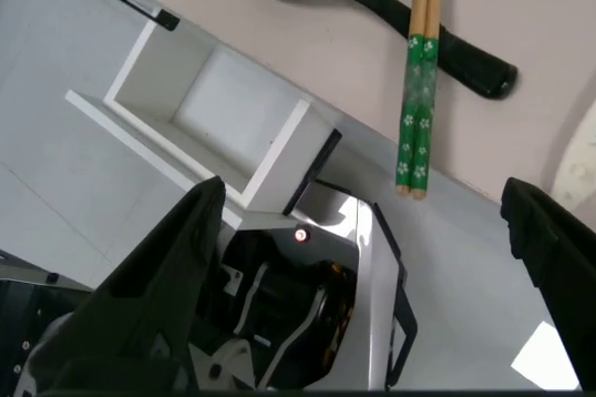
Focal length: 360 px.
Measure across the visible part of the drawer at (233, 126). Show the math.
Actual size ~ 34.0 cm
Edges: (126, 61), (309, 173)
Apparent size = sqrt((309 - 126)**2 + (173 - 61)**2) = 215 px
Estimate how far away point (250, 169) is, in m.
0.661
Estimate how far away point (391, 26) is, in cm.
19.1
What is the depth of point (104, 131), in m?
1.183
